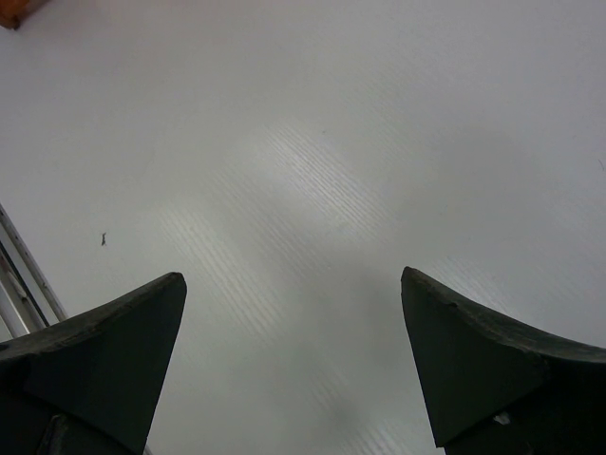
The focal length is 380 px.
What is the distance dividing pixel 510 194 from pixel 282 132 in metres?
0.19

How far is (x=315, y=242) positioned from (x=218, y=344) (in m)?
0.11

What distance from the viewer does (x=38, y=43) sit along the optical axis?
1.384 ft

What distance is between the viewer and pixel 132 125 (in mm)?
368

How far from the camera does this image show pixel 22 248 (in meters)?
0.37

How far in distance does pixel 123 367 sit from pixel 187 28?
37.1 centimetres

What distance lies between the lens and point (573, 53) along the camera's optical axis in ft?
0.92

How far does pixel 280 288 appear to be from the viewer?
300 mm

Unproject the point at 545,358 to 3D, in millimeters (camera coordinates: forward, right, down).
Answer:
(61, 40, 22)

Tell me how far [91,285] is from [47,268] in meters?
0.06

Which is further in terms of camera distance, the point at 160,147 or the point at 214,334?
the point at 160,147

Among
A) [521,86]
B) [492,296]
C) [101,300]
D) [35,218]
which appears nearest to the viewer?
[492,296]

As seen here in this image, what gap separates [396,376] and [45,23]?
1.702ft

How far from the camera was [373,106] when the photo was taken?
312mm

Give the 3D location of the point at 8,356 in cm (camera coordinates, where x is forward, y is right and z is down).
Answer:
(6.9, -5.4, 2.4)

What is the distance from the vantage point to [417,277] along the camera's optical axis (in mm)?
129

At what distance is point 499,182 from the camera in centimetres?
27.6

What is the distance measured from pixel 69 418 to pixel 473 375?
0.09 m

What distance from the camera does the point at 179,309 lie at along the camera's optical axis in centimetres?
14.3

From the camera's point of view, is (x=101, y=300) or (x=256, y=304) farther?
(x=101, y=300)

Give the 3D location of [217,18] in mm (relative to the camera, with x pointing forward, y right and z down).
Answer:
(368, -84, -206)

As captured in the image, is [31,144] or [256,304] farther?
[31,144]

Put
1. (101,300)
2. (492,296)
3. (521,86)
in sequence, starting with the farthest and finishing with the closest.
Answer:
(101,300), (521,86), (492,296)
